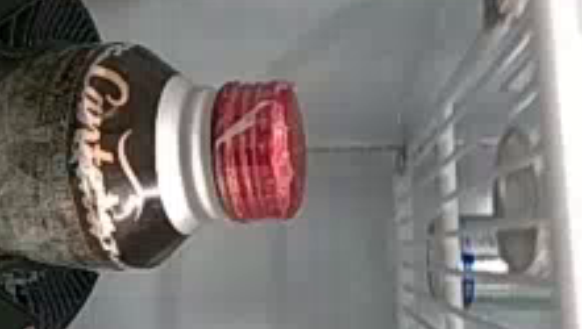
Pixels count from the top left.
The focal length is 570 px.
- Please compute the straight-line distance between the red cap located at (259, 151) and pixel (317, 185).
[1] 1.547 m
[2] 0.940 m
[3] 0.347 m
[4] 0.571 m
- 3
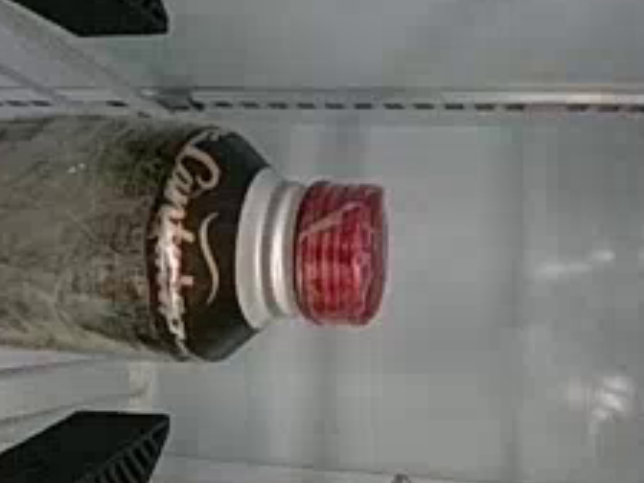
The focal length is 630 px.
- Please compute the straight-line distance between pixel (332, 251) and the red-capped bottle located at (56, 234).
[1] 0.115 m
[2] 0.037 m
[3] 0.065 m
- 3
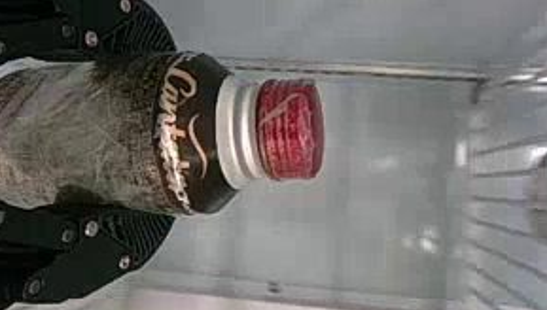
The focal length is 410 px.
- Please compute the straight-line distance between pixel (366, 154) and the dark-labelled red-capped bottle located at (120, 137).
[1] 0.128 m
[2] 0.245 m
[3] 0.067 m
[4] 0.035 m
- 2
